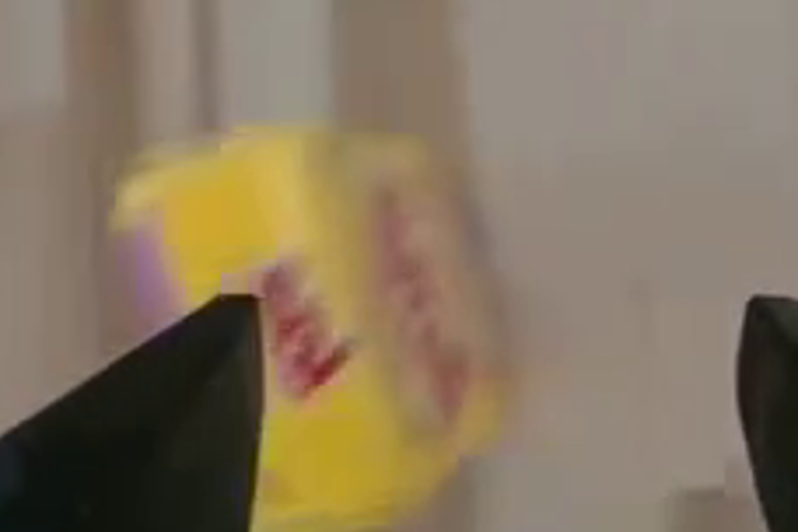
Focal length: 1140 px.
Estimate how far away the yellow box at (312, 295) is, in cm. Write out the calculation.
True size ~ 7.6 cm
Opposite edges: (260, 129), (385, 523)
Size in pixels = sqrt((385 - 260)**2 + (523 - 129)**2) = 413 px
Depth = focal length * true size / size in pixels = 1140 * 7.6 / 413 = 21.0 cm
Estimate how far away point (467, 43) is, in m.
0.317
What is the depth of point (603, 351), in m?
0.303
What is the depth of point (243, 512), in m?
0.097
